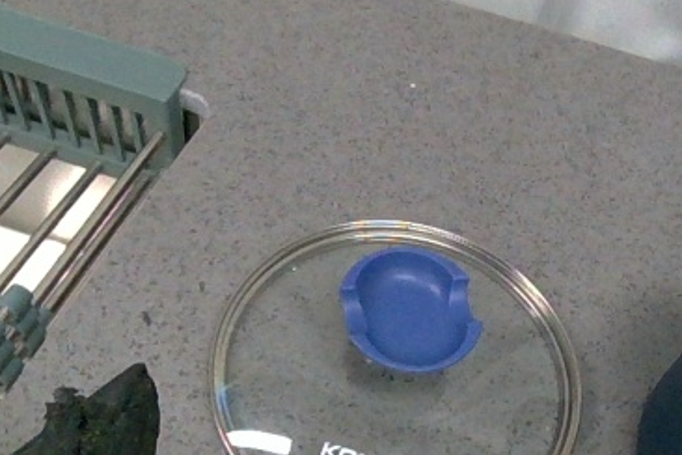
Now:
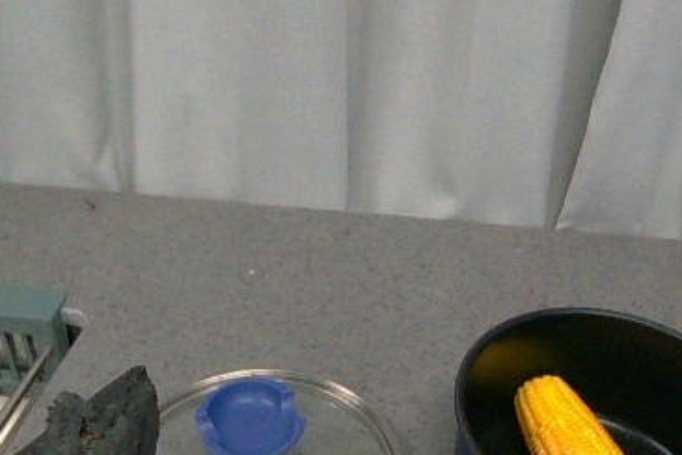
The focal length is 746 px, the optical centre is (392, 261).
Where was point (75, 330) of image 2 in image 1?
[194, 120]
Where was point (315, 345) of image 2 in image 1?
[483, 201]
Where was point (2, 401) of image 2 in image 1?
[107, 182]
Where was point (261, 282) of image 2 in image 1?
[424, 101]
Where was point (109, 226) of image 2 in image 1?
out of view
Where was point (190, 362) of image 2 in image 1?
[328, 192]
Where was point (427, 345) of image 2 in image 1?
[621, 230]
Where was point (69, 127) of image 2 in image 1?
out of view
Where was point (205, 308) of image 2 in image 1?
[353, 123]
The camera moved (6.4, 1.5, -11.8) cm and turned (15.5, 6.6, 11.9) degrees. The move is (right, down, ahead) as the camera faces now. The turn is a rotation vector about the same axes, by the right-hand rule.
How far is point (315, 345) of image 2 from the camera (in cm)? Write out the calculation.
Same point in image 1: (483, 201)
Lens distortion: small
Corrected for the turn = (483, 201) rotated by (-15.5, -6.6, -11.9) degrees = (404, 394)
Disparity in x = 404 - 315 = 89 px
Pixels from centre = 404 - 392 = 12 px
Depth = (focal length × move right - pixels from centre × move ahead) / disparity = (746 × 6.4 - 12 × (-11.8)) / 89 = (4774.4 - (-141.6)) / 89 = 4916 / 89 = 55.2 cm
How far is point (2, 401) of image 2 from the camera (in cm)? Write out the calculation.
Same point in image 1: (107, 182)
Lens distortion: small
Corrected for the turn = (107, 182) rotated by (-15.5, -6.6, -11.9) degrees = (8, 460)
Disparity in y = 460 - 401 = 59 px
Pixels from centre = 460 - 261 = 199 px
Depth = (focal length × move down - pixels from centre × move ahead) / disparity = (746 × 1.5 - 199 × (-11.8)) / 59 = (1119 - (-2348.2)) / 59 = 3467.2 / 59 = 58.8 cm
